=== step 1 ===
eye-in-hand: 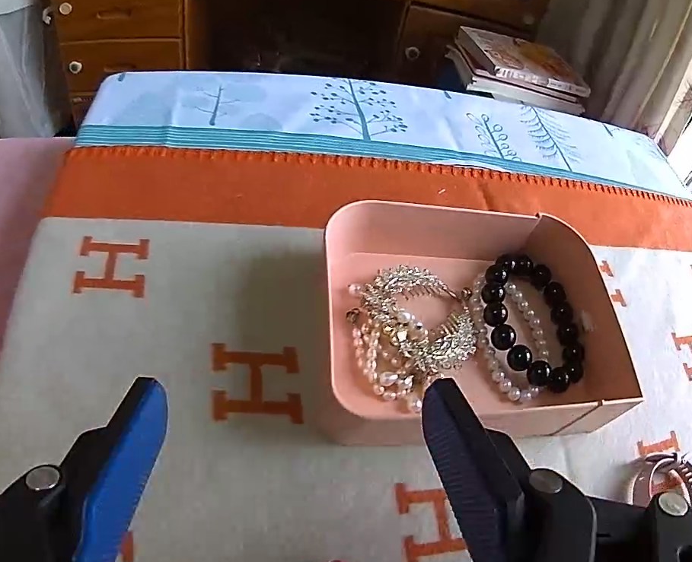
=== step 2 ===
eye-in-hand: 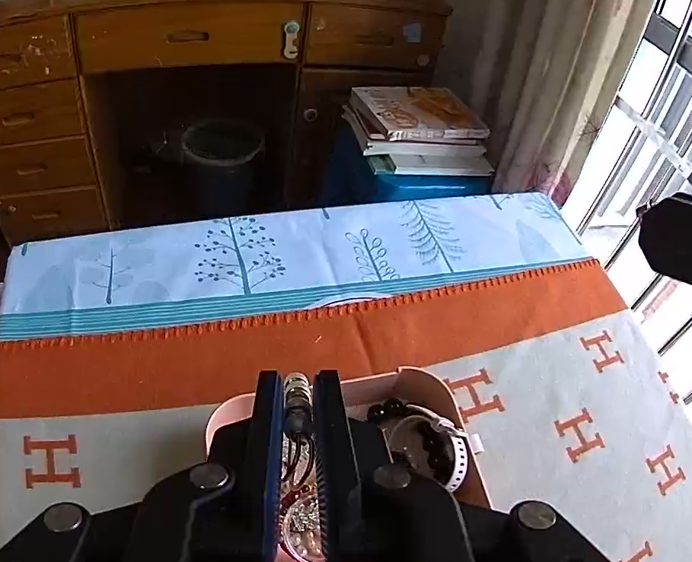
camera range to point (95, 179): 105.2 centimeters
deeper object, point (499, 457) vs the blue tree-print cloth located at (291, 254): the blue tree-print cloth located at (291, 254)
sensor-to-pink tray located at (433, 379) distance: 34.0 centimeters
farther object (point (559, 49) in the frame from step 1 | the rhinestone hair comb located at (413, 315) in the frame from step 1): point (559, 49) in the frame from step 1
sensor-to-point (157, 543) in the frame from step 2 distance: 5.9 centimeters
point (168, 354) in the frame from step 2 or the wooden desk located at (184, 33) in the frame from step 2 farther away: the wooden desk located at (184, 33) in the frame from step 2
